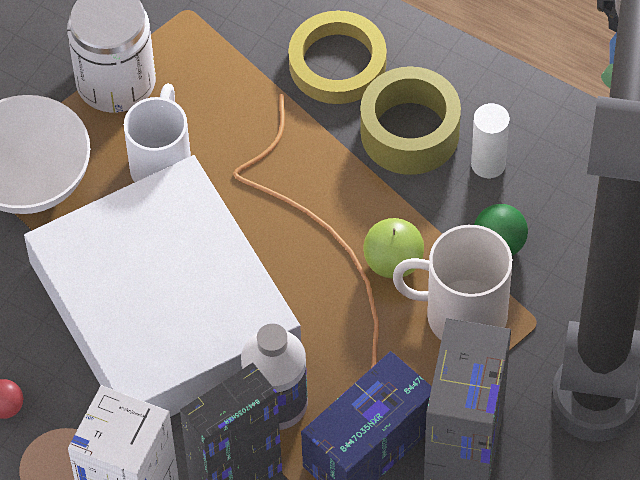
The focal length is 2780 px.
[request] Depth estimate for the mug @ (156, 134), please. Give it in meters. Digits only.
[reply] 2.96
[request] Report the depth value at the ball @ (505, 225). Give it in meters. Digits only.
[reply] 2.86
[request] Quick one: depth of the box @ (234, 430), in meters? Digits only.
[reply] 2.63
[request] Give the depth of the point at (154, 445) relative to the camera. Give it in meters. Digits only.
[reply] 2.58
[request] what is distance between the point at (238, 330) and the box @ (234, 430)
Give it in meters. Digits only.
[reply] 0.19
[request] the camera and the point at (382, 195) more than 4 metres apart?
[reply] Nope
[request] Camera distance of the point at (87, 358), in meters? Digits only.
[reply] 2.83
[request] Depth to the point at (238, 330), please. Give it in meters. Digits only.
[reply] 2.80
